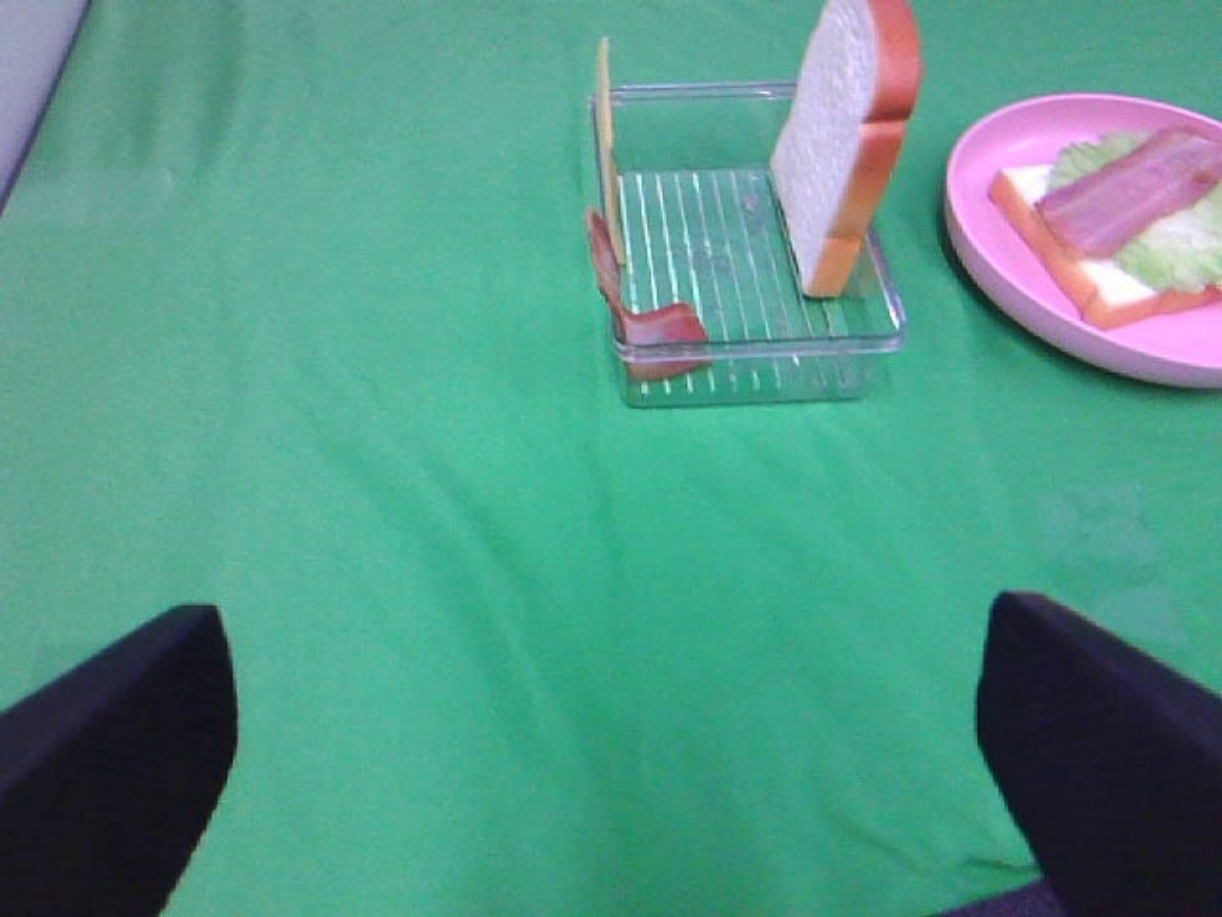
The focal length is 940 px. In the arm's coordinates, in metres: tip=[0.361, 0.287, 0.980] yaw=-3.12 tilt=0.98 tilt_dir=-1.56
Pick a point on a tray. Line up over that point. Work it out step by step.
Tray: pixel (707, 239)
Where the gripper would land: below the picture
Error right in the picture ≈ 0.066 m
Error up in the picture ≈ 0.341 m
Picture right, in the arm's axes = (cos(yaw), sin(yaw)) = (cos(-3.12), sin(-3.12)) = (-1.000, -0.022)
Picture up, in the arm's axes = (-sin(yaw), cos(yaw)) = (0.022, -1.000)
Move = error right × picture right + error up × picture up = 0.066 × (-1.000, -0.022) + 0.341 × (0.022, -1.000) = (-0.058, -0.342) m
Goal = tip + move = (0.361, 0.287) + (-0.058, -0.342) = (0.303, -0.055) m
Length of the move = √((-0.058)² + (-0.342)²) = 0.347 m
Lined up before moving (within 0.02 m)? 0.347 ≥ 0.02, so no
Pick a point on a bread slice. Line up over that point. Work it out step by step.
Bread slice: pixel (860, 85)
Where the gripper would land: below the picture
Error right in the picture ≈ 0.120 m
Error up in the picture ≈ 0.322 m
Picture right, in the arm's axes = (cos(yaw), sin(yaw)) = (cos(-3.12), sin(-3.12)) = (-1.000, -0.022)
Picture up, in the arm's axes = (-sin(yaw), cos(yaw)) = (0.022, -1.000)
Move = error right × picture right + error up × picture up = 0.120 × (-1.000, -0.022) + 0.322 × (0.022, -1.000) = (-0.113, -0.325) m
Goal = tip + move = (0.361, 0.287) + (-0.113, -0.325) = (0.248, -0.038) m
Length of the move = √((-0.113)² + (-0.325)²) = 0.344 m
Lined up before moving (within 0.02 m)? 0.344 ≥ 0.02, so no
